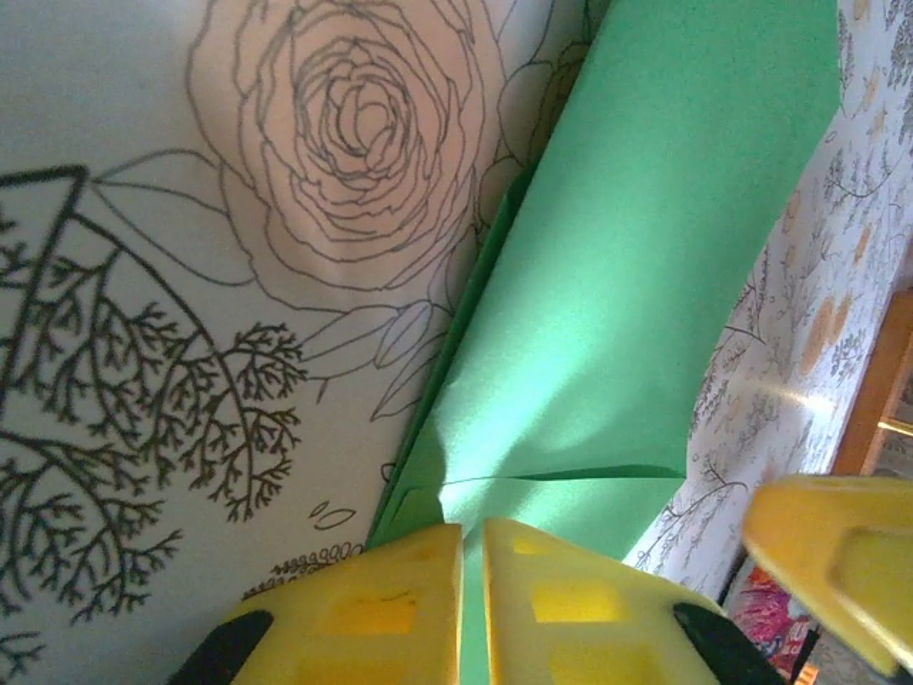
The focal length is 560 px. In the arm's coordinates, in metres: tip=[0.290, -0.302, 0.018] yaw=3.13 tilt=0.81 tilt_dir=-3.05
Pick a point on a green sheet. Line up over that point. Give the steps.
Green sheet: at (702, 106)
Spot straight below the gripper: (458, 537)
Error right in the image ≈ 0.056 m
Error up in the image ≈ 0.069 m
Image right, in the arm's axes = (cos(yaw), sin(yaw)) = (cos(3.13), sin(3.13)) = (-1.000, 0.012)
Image up, in the arm's axes = (-sin(yaw), cos(yaw)) = (-0.012, -1.000)
Move = error right × image right + error up × image up = 0.056 × (-1.000, 0.012) + 0.069 × (-0.012, -1.000) = (-0.057, -0.068) m
Target = tip + move = (0.290, -0.302) + (-0.057, -0.068) = (0.233, -0.370) m
Length of the move = √((-0.057)² + (-0.068)²) = 0.089 m
Lined up already (within 0.02 m)? 0.089 ≥ 0.02, so no
